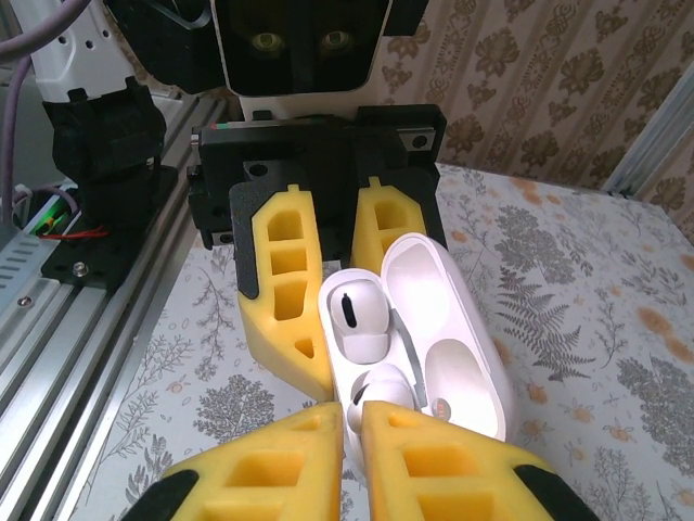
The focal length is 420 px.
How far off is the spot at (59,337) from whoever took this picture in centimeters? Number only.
35.5
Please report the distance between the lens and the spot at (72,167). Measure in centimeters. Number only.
37.3
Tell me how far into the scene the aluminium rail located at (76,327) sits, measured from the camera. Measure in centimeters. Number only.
36.4
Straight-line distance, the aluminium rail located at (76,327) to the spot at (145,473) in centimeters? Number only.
15.0
